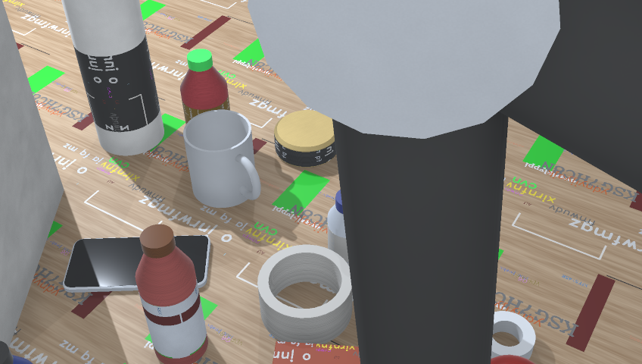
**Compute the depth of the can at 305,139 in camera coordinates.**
Roughly 99.2 centimeters from the viewpoint.

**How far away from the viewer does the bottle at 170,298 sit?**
Around 71.1 centimeters.

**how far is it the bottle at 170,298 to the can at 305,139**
34.5 centimeters or so.

